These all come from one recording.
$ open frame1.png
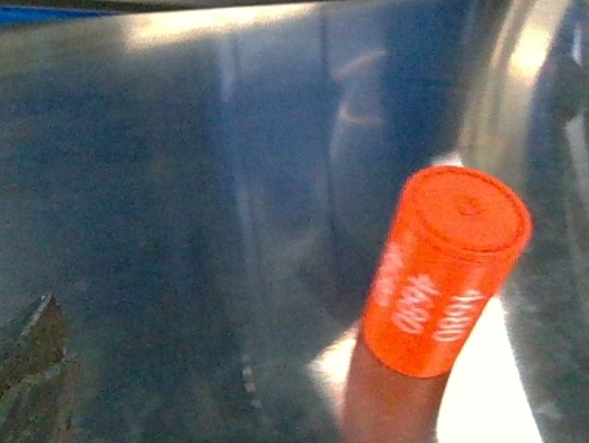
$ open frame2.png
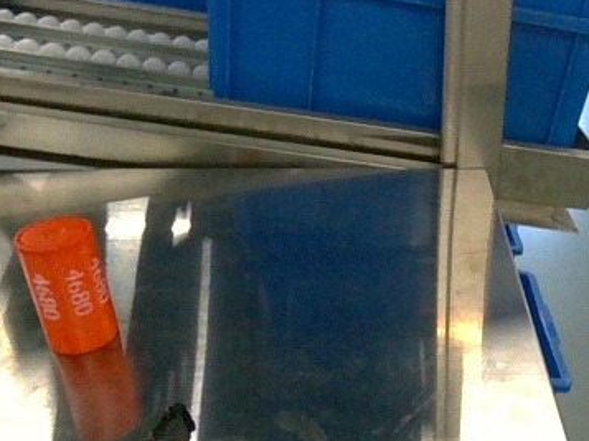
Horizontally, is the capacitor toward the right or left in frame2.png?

left

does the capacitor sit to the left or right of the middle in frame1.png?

right

